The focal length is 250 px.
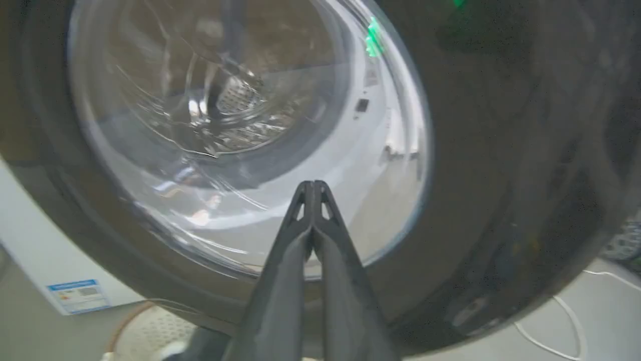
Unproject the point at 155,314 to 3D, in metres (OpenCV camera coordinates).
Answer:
(-0.275, 0.237, 0.402)

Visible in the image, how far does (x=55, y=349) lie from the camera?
40.6 cm

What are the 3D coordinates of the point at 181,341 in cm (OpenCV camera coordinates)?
(-24.8, 30.2, 43.1)

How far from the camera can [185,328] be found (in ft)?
1.466

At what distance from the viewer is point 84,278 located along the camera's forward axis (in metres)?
0.405

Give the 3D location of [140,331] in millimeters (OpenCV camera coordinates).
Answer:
(-290, 257, 385)

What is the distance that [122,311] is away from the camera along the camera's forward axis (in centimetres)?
48.4

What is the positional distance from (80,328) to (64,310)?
0.047m

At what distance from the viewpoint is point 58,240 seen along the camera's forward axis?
34.1 centimetres

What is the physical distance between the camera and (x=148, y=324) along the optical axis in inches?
15.58

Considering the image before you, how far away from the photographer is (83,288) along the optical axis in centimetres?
41.9

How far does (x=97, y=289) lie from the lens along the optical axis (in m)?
0.432

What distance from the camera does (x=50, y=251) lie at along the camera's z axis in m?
0.348
